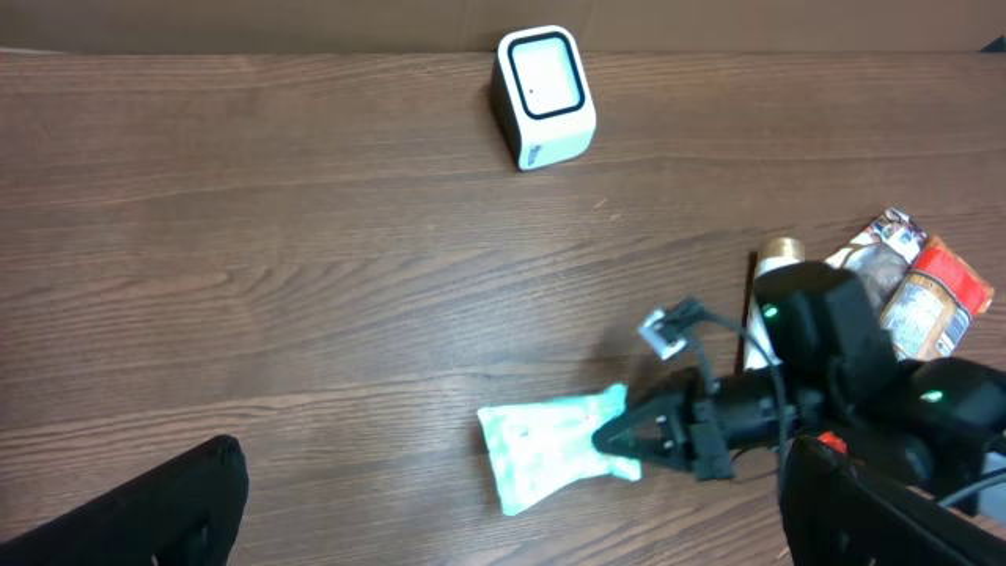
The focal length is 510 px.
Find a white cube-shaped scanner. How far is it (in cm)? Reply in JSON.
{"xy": [539, 93], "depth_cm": 52.6}
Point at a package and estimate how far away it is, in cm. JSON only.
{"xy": [945, 296], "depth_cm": 56.3}
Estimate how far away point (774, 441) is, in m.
0.38
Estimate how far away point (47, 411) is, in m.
0.43
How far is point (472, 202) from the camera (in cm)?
55.6
